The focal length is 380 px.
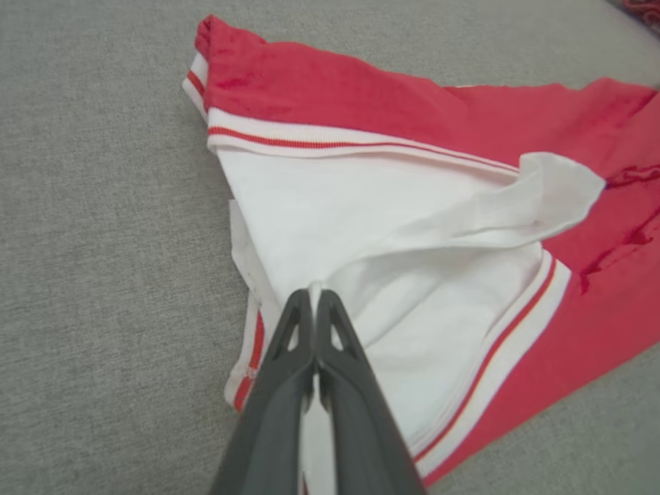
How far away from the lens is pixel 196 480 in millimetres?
120

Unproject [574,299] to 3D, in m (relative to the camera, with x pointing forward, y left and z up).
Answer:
(0.178, -0.117, -0.025)

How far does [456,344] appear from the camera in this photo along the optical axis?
0.496 feet

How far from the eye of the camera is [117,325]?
13.4cm

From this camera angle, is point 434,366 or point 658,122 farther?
point 658,122

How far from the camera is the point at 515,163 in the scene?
202mm

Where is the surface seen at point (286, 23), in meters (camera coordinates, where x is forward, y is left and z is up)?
(0.241, 0.027, 0.140)

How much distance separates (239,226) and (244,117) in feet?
0.158

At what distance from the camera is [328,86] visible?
7.21 inches

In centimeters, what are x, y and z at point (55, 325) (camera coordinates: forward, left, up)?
(12.9, 9.8, -2.8)

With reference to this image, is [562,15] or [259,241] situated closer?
[259,241]

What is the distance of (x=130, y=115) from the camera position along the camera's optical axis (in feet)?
0.587

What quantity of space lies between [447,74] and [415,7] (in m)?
0.079

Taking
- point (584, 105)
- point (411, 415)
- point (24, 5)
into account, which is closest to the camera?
point (411, 415)

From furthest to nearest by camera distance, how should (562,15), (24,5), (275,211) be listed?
(562,15), (24,5), (275,211)

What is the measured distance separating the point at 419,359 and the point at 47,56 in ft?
0.759

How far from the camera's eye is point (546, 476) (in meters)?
0.153

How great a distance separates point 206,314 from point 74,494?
7.1 cm

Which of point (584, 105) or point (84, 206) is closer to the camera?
point (84, 206)

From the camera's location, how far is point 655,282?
202 mm

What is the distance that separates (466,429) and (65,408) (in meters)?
0.144

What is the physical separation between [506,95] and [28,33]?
27.0 cm

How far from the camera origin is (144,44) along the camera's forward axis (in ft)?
0.675
